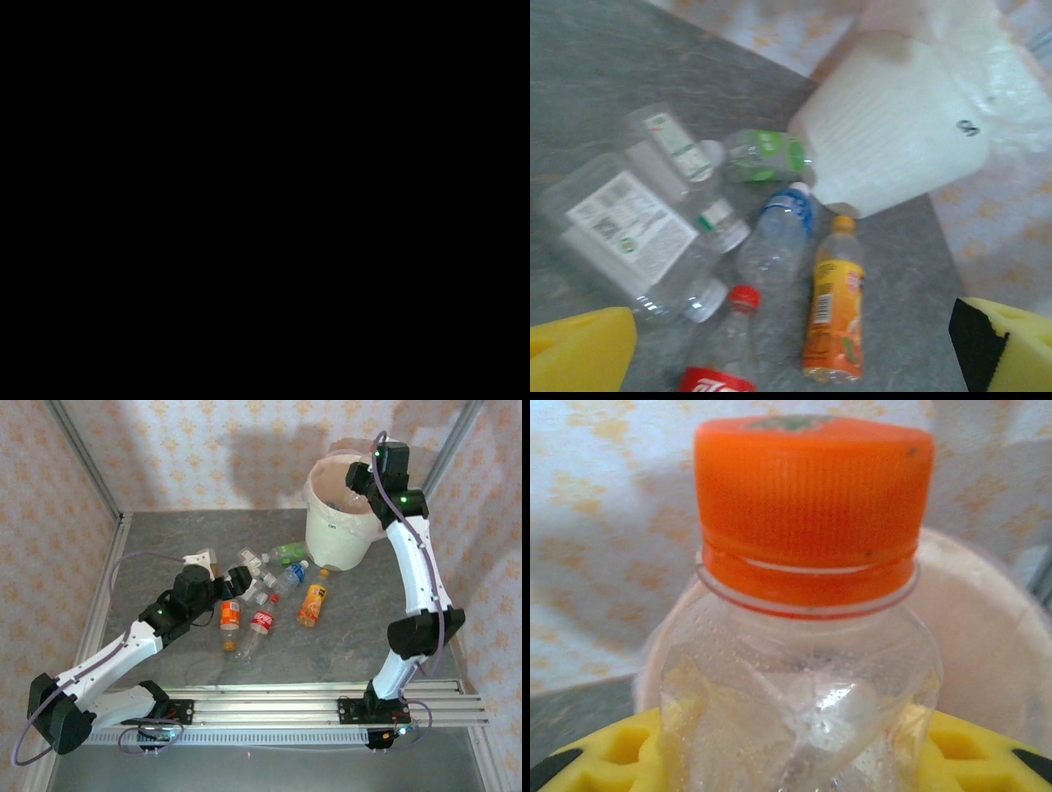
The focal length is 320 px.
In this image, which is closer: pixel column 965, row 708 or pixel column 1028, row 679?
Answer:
pixel column 1028, row 679
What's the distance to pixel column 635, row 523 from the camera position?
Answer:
14.1 inches
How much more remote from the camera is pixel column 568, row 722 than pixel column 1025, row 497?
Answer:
7.0 inches
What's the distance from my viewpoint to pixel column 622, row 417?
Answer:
10.9 inches
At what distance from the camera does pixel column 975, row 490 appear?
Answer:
14.5 inches
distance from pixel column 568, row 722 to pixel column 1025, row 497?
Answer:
31.0 inches
